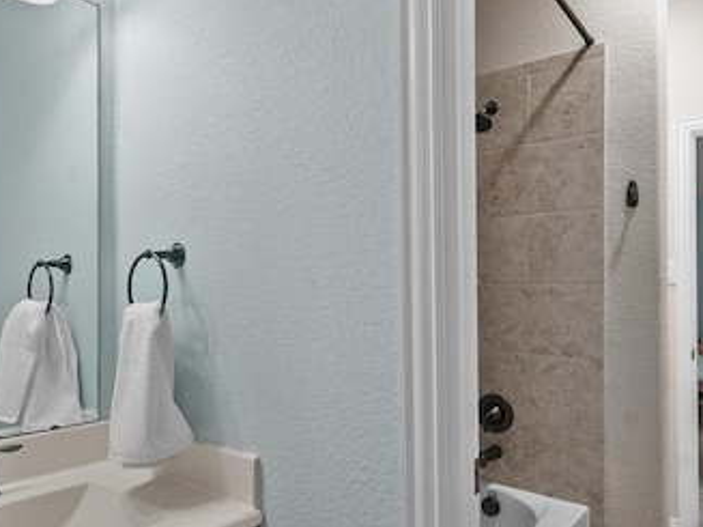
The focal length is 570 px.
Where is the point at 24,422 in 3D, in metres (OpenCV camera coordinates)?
(-0.74, 0.36, 1.27)

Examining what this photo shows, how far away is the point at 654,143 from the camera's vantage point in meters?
2.11

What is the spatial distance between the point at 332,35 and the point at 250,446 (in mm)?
784

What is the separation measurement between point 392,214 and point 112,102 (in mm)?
914

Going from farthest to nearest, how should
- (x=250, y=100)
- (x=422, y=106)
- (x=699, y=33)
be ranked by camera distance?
1. (x=699, y=33)
2. (x=250, y=100)
3. (x=422, y=106)

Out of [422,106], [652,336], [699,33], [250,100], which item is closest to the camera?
[422,106]

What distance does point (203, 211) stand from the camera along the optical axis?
1225mm

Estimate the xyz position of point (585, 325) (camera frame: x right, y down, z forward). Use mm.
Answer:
(905, 248, 2209)

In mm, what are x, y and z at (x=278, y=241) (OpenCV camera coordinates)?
(-138, -37, 1082)

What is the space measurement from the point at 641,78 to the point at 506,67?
529mm

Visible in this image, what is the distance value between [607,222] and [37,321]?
1.92 meters

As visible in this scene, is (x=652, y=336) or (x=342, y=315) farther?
(x=652, y=336)

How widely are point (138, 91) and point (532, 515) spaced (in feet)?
6.47

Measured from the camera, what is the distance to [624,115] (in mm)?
2172

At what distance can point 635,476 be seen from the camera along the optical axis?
82.5 inches

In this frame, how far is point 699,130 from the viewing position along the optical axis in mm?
2792

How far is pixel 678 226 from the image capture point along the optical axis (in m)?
2.79

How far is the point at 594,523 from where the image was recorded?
2.15m

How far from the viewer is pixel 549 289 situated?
7.55 ft

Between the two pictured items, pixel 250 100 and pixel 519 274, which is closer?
pixel 250 100

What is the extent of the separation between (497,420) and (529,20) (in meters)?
1.60

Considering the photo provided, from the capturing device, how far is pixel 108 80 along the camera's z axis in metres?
1.46

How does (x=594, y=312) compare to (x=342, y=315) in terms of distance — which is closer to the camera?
(x=342, y=315)
